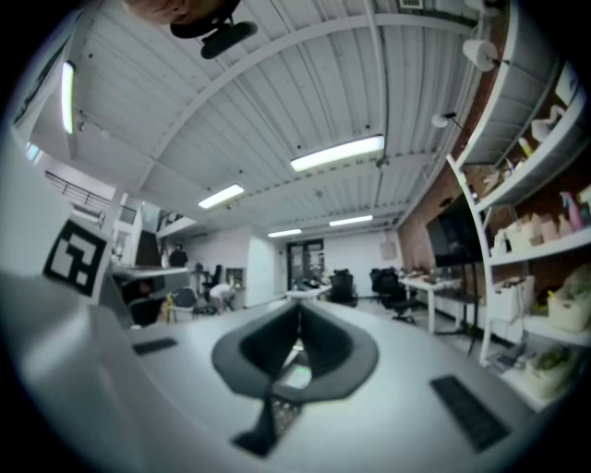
- please estimate depth for the spot at pixel x=297, y=188
Reply in plain English.
- Roughly 8.5 feet from the viewpoint.
- I need the actual distance from the spot at pixel x=393, y=139 to the spot at pixel x=222, y=159, not the on-screen one. Reply in plain English.
- I'd say 9.0 feet.
- What's the range from the camera to the spot at pixel x=393, y=139? Reply in plain English.
- Looks like 5.3 feet.
- between the spot at pixel x=222, y=159 and the spot at pixel x=370, y=248 which is further from camera
Reply in plain English.
- The spot at pixel x=370, y=248, by depth.
- Give the depth of the spot at pixel x=241, y=181 relative to the camera. Reply in plain English.
- I'd say 8.5 feet.
- The spot at pixel x=243, y=236 — depth? Reply in plain English.
- Approximately 15.1 feet.
- Q: distance between the spot at pixel x=321, y=293 and the spot at pixel x=370, y=248? Reply in plain English.
- I'd say 10.8 feet.
- Between the spot at pixel x=297, y=188 and the spot at pixel x=243, y=236, how far is it? Reply in plain English.
- Estimated: 9.6 feet.
